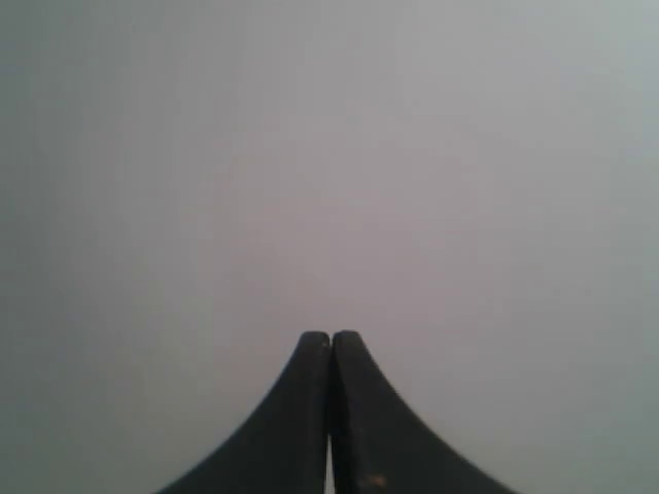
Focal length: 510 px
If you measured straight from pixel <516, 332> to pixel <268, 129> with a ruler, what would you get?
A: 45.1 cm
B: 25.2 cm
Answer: B: 25.2 cm
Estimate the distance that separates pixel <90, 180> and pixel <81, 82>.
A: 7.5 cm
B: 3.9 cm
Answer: A: 7.5 cm
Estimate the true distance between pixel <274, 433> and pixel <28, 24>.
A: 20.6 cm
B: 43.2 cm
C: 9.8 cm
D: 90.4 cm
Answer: B: 43.2 cm
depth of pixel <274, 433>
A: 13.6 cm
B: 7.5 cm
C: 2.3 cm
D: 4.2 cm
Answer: B: 7.5 cm
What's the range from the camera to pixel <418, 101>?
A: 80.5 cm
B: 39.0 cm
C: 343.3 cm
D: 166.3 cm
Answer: B: 39.0 cm
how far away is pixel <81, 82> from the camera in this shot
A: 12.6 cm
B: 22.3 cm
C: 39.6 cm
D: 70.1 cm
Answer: C: 39.6 cm
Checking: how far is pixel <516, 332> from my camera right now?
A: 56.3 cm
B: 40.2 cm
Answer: B: 40.2 cm
